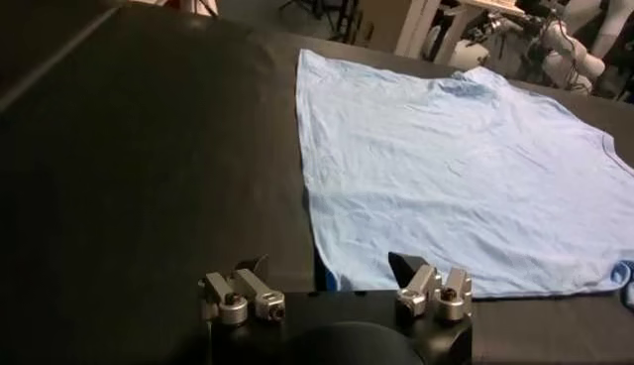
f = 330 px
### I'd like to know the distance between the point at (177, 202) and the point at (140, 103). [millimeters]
155

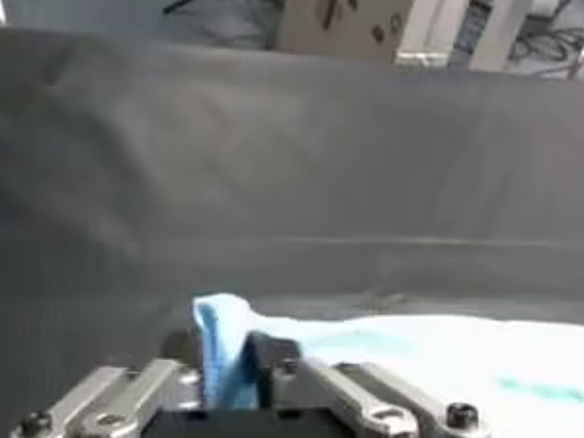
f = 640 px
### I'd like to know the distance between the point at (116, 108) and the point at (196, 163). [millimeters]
57

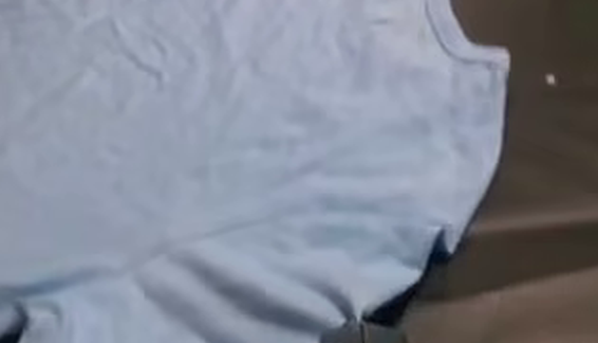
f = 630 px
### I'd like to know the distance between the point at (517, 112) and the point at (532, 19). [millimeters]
88

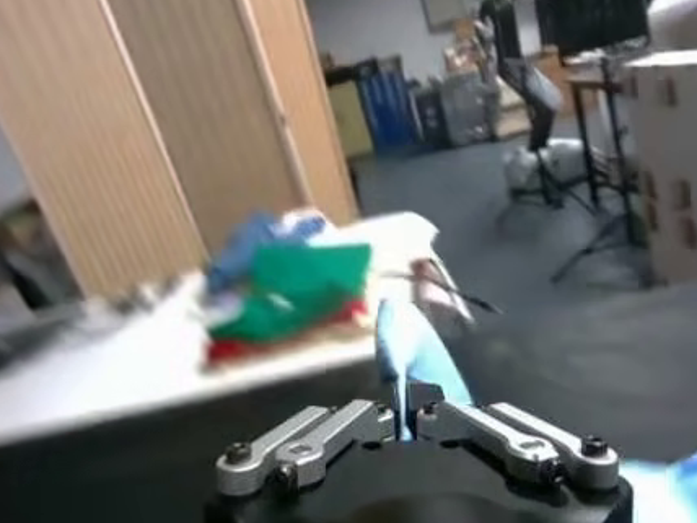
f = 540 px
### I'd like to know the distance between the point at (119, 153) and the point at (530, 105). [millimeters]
2589

